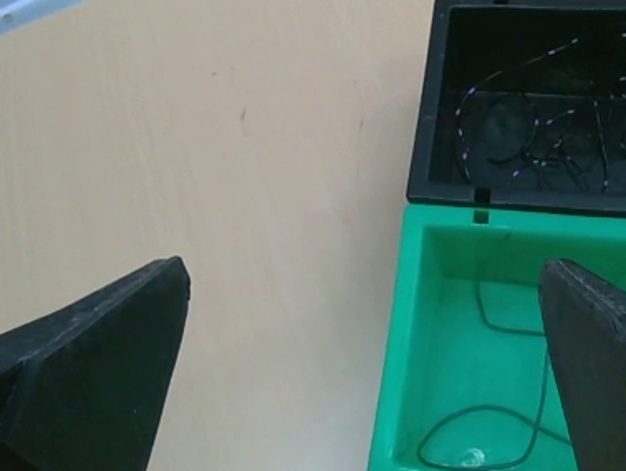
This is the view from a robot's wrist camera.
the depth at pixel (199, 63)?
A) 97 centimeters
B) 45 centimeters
B) 45 centimeters

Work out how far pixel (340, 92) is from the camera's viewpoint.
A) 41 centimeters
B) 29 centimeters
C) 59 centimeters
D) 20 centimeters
A) 41 centimeters

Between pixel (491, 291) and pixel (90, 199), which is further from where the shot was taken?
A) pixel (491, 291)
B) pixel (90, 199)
B) pixel (90, 199)

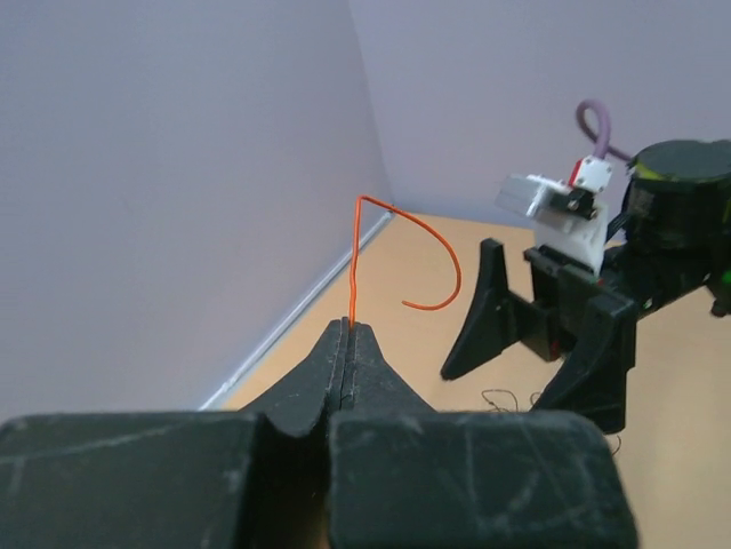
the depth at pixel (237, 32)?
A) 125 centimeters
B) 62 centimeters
B) 62 centimeters

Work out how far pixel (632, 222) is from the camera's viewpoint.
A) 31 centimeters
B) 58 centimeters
A) 31 centimeters

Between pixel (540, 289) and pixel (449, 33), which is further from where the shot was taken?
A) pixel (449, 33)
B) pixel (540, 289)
A) pixel (449, 33)

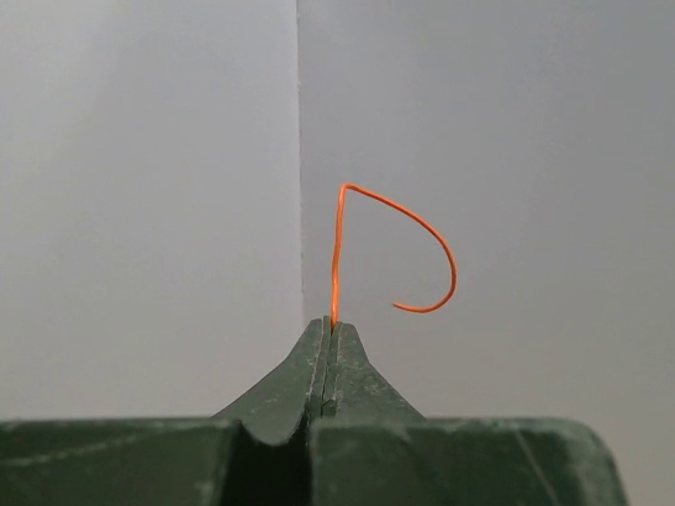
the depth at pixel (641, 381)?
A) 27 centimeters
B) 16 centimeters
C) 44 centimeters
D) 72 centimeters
C) 44 centimeters

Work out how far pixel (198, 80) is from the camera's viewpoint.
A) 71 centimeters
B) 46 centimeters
B) 46 centimeters

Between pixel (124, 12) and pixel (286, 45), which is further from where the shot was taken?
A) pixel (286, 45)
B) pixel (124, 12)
A) pixel (286, 45)

